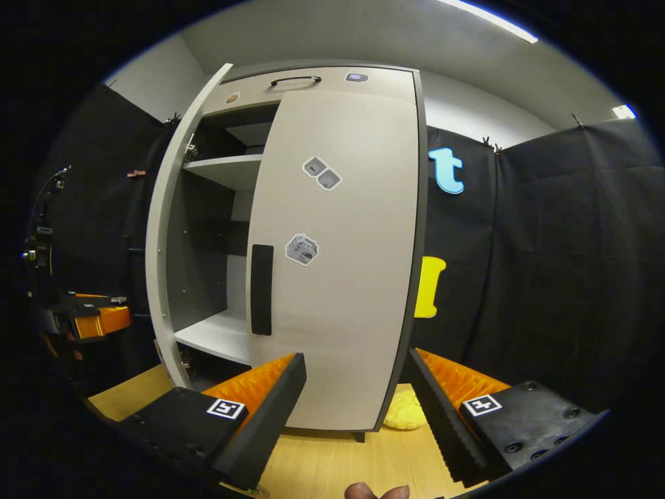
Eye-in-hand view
Please report the distance between the lens and pixel (198, 256). Use centimetres. Roughly is fine. Number only. 52
Between pixel (533, 182) and pixel (377, 213), which is further from where the shot was taken? pixel (533, 182)
Please report the distance between the lens and pixel (384, 171). Use centimetres. Roughly is fine. Number only. 32
distance camera pixel (238, 250)
Use centimetres. Roughly is fine. Number only. 68
